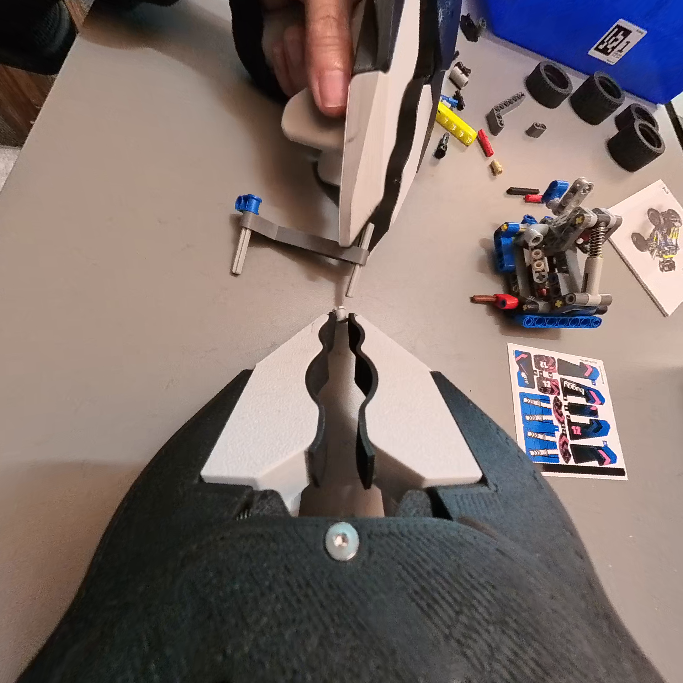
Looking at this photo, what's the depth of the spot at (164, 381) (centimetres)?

12.6

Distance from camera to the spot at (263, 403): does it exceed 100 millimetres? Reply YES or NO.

NO

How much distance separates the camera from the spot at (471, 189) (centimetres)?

22.0

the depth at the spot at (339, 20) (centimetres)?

11.9

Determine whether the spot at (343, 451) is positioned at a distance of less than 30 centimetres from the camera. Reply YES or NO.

YES

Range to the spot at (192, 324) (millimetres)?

136

